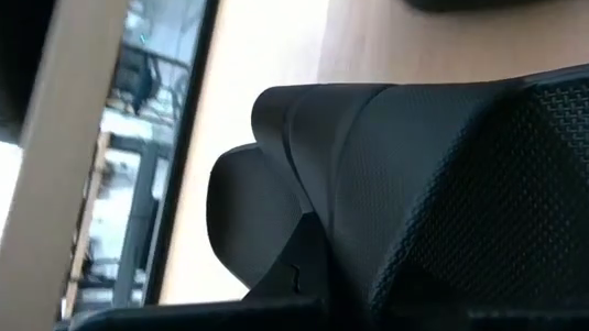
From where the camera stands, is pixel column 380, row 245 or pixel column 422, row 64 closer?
pixel column 380, row 245
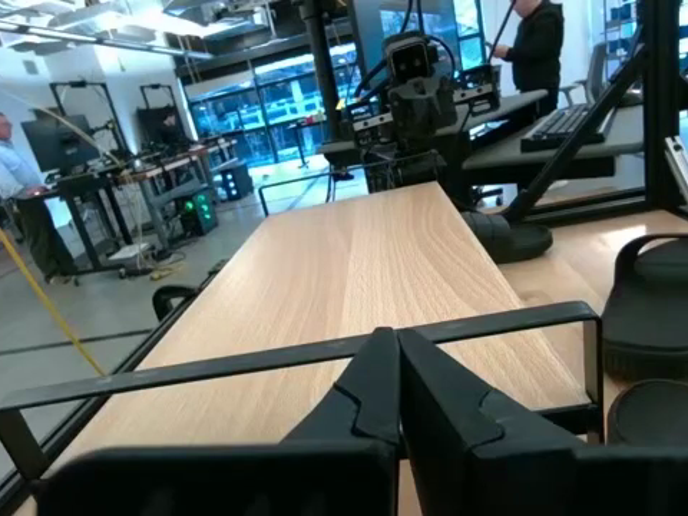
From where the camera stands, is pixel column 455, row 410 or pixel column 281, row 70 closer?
pixel column 455, row 410
